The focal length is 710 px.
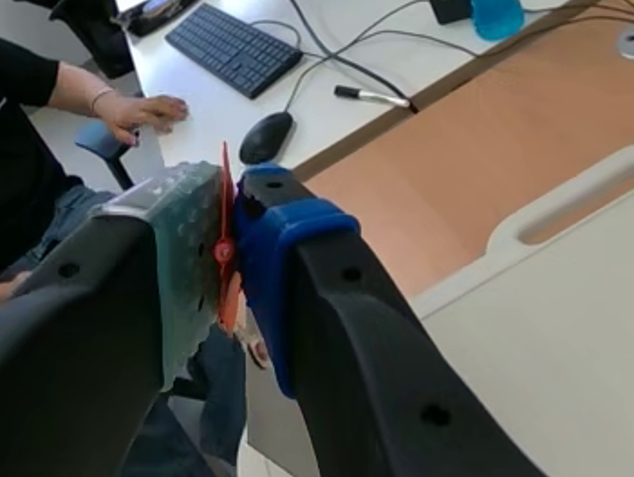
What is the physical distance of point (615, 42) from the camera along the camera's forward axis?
2.804 feet

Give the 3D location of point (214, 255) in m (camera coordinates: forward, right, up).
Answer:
(0.125, -0.018, -0.003)

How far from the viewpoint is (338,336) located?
82mm

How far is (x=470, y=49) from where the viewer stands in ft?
3.129

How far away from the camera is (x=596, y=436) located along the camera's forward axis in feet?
1.174

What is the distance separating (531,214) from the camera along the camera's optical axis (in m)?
0.469

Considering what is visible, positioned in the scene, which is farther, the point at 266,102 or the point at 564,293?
the point at 266,102

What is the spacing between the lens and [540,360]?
394 millimetres

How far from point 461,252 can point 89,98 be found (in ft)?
2.869

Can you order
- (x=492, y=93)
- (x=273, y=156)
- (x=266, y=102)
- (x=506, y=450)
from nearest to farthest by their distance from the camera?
(x=506, y=450) → (x=492, y=93) → (x=273, y=156) → (x=266, y=102)

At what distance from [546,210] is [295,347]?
39.1 centimetres

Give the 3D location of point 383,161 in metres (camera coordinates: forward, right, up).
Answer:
(0.897, 0.084, 0.098)

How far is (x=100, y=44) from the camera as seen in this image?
2.490 m

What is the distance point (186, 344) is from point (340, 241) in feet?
0.113

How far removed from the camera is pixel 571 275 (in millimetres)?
419

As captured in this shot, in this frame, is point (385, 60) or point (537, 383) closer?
point (537, 383)

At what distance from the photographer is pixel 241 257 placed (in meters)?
0.124

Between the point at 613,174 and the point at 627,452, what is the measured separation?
189 millimetres

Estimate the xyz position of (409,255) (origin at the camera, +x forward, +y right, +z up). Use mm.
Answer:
(778, 100, -17)

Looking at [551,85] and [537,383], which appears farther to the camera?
[551,85]

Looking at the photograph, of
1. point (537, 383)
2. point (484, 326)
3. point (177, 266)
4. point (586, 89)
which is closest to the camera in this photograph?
point (177, 266)

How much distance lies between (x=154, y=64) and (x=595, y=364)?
1155mm

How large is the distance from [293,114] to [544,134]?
380 millimetres
